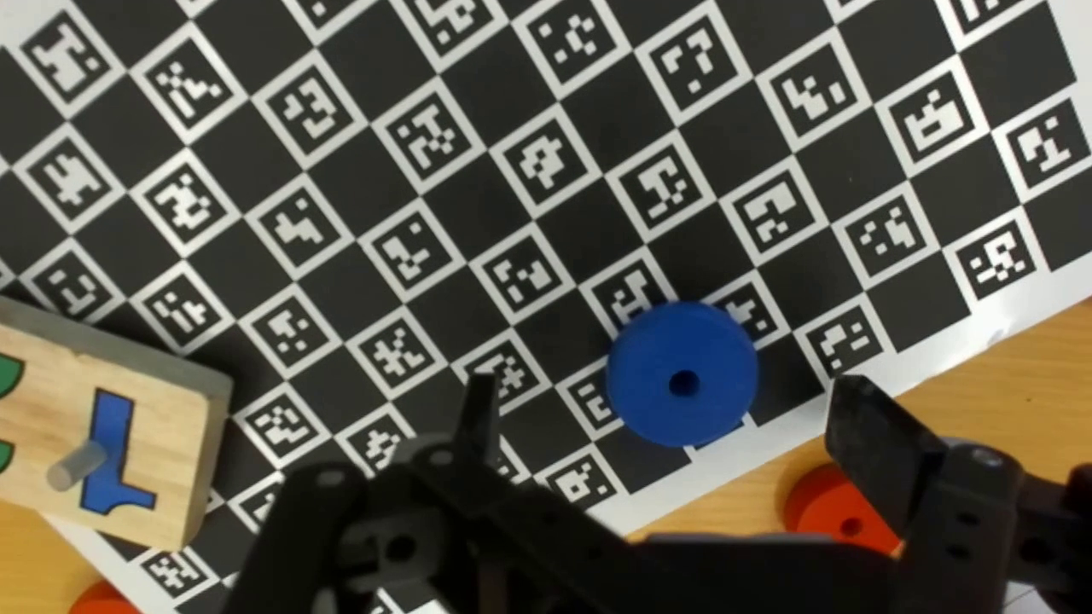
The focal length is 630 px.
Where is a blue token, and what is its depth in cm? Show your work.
Location: (682, 336)
Edges: (605, 374), (758, 374)
Size in pixels = 758 - 605 = 153 px
Actual size ~ 3.8 cm
Depth = focal length * actual size / size in pixels = 630 * 3.8 / 153 = 15.6 cm
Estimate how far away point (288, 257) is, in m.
0.158
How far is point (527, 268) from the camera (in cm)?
15.7
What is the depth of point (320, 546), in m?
0.091
